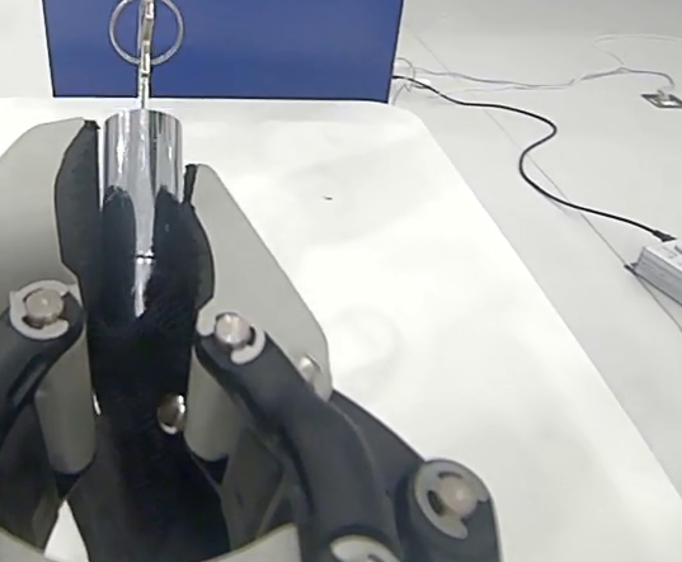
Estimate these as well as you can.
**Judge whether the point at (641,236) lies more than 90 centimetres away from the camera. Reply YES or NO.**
YES

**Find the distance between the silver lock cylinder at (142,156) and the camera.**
11.9 centimetres

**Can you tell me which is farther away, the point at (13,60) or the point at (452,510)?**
the point at (13,60)

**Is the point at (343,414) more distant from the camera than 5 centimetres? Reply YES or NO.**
YES

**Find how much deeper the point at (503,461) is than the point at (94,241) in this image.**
20.3 centimetres

